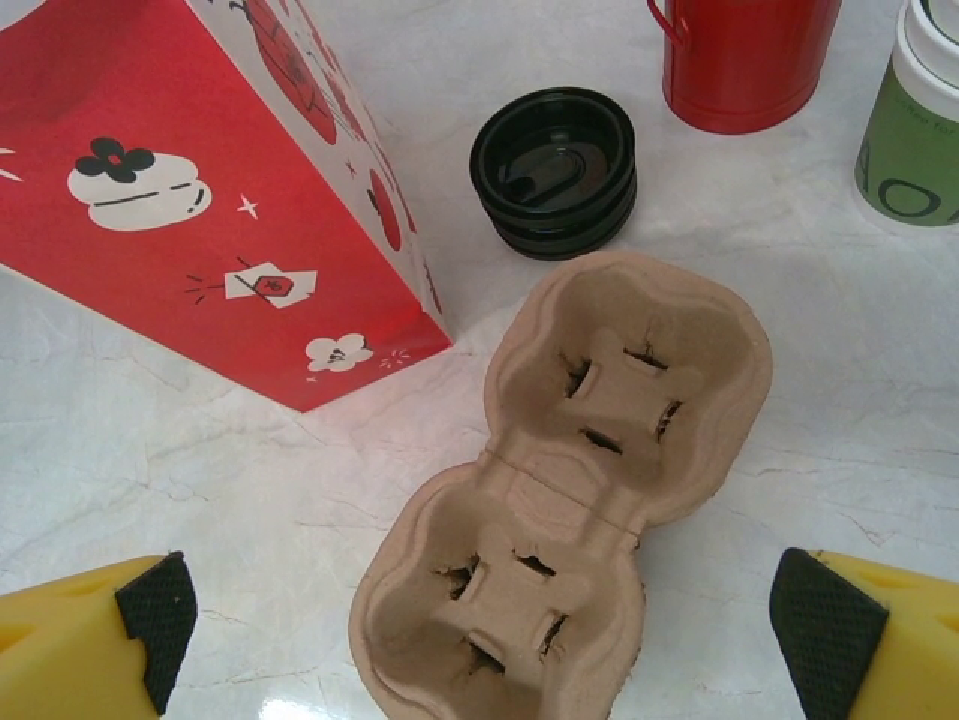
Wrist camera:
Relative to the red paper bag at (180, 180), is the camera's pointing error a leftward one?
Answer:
no
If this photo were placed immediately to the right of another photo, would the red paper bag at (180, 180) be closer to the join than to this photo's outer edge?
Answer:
yes
